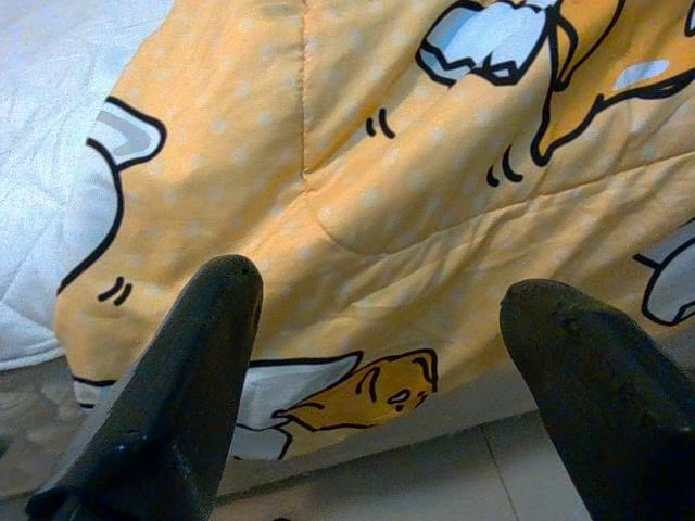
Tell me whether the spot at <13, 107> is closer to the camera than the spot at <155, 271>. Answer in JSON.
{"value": false}

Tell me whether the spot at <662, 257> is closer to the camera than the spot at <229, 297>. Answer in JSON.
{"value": false}

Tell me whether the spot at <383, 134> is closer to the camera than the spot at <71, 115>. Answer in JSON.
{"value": true}

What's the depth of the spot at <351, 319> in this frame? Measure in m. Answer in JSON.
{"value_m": 0.288}

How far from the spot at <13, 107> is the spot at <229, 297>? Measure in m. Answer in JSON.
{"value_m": 0.482}

